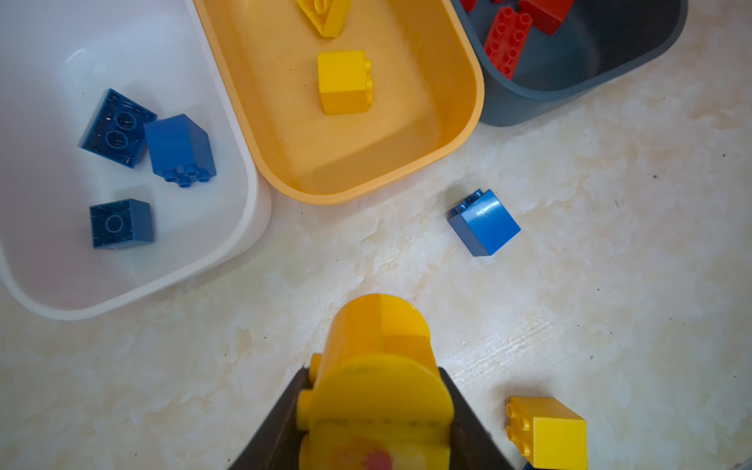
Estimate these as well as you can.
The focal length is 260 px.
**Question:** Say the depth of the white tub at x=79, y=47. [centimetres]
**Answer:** Approx. 23.5 centimetres.

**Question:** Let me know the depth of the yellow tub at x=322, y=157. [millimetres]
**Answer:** Approx. 235 millimetres.

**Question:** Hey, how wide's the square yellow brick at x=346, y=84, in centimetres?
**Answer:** Approx. 4.3 centimetres.

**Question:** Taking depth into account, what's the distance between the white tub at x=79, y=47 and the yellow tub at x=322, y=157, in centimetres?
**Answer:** Approx. 23.7 centimetres.

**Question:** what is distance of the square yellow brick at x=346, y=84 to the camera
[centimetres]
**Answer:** Approx. 20.8 centimetres.

